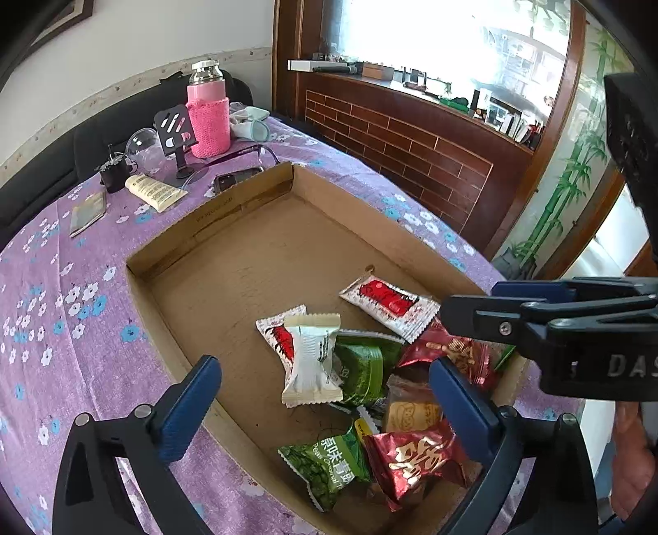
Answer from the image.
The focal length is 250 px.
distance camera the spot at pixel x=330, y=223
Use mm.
I'd estimate 258 millimetres.
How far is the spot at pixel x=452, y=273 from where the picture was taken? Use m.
Roughly 0.199 metres.
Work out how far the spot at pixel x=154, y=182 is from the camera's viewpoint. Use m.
0.305 metres.
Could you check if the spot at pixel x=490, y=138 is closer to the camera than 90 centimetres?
Yep.
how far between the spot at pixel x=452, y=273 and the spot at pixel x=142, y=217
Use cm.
It's about 38.9 centimetres.
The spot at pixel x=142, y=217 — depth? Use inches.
About 11.2 inches from the camera.
